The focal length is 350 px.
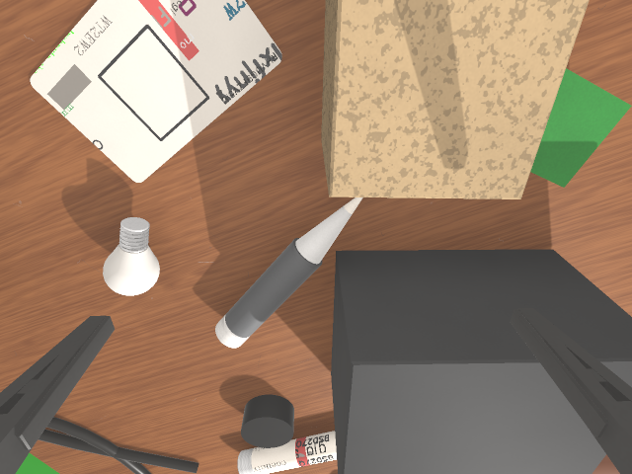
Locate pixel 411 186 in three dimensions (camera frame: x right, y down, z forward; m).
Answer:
(0.026, -0.014, 0.094)

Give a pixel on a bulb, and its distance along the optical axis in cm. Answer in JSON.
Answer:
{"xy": [131, 260], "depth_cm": 15.6}

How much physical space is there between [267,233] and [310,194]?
0.03 metres

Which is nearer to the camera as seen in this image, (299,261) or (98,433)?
(299,261)

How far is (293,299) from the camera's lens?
0.636 feet

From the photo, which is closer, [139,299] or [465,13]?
[465,13]

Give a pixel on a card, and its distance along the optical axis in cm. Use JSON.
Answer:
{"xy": [154, 74], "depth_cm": 13.5}

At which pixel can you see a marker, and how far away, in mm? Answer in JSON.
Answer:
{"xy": [281, 278], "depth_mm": 165}

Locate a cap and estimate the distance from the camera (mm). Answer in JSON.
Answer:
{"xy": [268, 422], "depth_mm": 222}

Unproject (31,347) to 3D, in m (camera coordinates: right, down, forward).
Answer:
(-0.170, 0.066, 0.208)

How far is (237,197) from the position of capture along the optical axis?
0.533 feet

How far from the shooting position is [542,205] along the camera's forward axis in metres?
0.17

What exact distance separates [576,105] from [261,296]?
0.478 ft

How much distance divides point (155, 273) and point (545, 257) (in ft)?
0.63

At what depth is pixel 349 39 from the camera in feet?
0.25

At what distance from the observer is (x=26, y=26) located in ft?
0.42

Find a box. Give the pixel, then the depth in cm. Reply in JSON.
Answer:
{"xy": [440, 94], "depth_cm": 8.2}

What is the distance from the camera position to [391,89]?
8.2cm

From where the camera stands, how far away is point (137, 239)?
0.15m

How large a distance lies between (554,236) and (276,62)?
158 millimetres

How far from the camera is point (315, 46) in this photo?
0.435ft

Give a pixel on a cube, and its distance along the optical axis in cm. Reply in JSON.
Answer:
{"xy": [576, 127], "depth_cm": 11.9}

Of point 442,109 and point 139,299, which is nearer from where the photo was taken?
point 442,109
